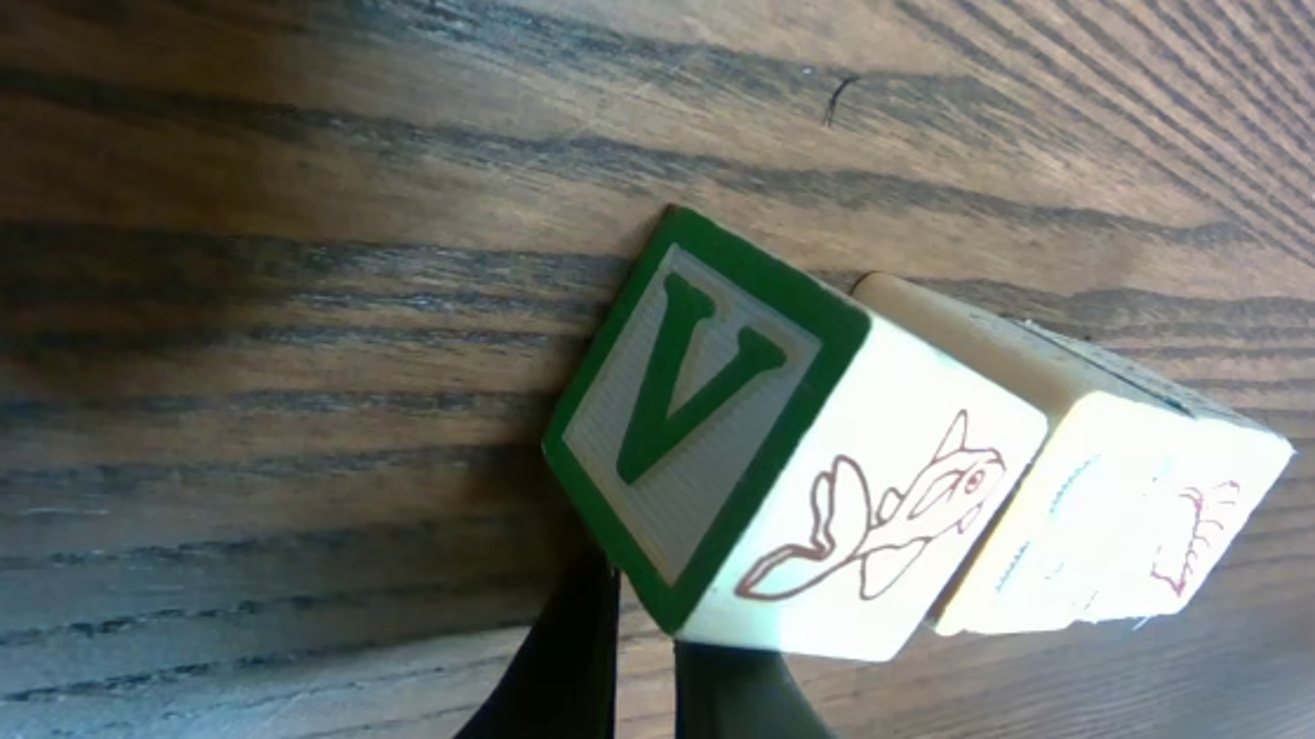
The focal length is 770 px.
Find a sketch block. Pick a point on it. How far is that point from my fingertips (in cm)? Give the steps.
Where the fingertips would meet: at (625, 588), depth ~ 9.5 cm
Sketch block: at (789, 455), depth ~ 5.7 cm
Ahead = object depth - fingertip depth = 5.7 - 9.5 = -3.8 cm
Right of the fingertips ~ 1.2 cm
Down from the fingertips ~ -2.4 cm
Straight-line distance = sqrt(ahead**2 + right**2 + down**2) = sqrt((-3.8)**2 + 1.2**2 + (-2.4)**2) = 4.7 cm
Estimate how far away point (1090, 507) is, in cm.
8.1
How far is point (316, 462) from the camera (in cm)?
7.3
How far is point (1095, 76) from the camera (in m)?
0.10
